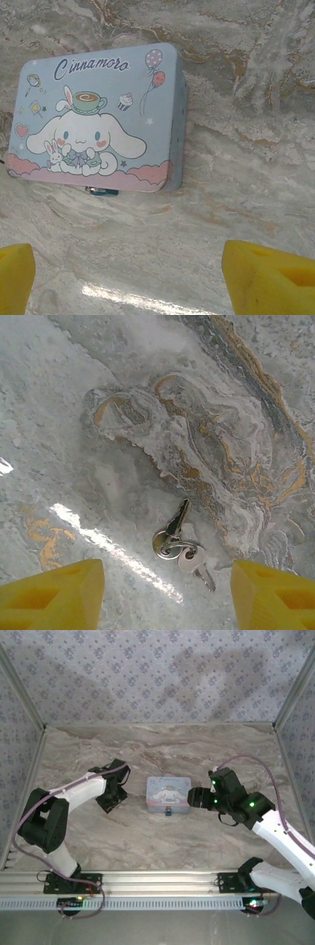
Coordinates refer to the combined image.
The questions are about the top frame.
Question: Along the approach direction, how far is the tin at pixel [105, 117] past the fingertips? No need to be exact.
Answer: Approx. 15 cm

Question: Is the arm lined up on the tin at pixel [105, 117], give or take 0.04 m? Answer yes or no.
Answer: Yes

